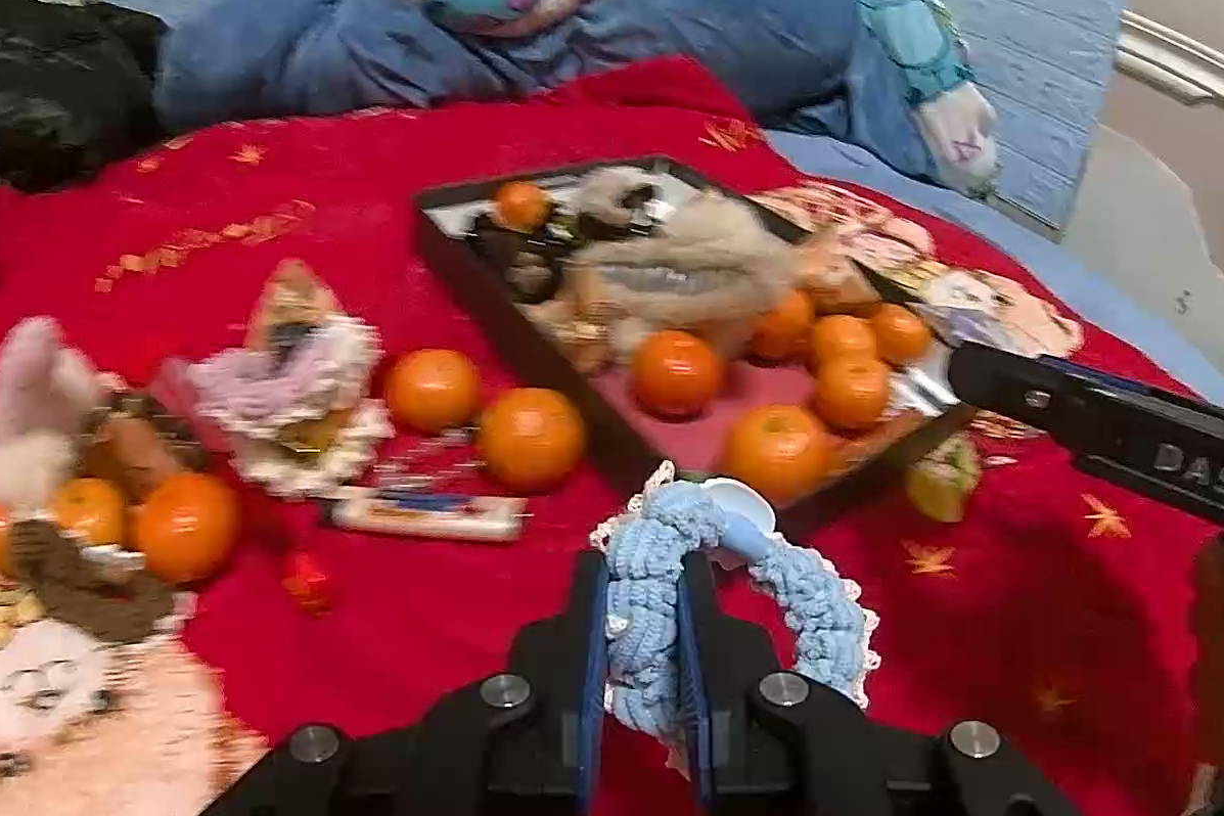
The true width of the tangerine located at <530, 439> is 4.0 cm.
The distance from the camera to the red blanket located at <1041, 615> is 21.1 cm.
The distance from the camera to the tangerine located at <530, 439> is 23.0 cm.
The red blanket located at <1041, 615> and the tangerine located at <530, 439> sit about 22.2 cm from each other.
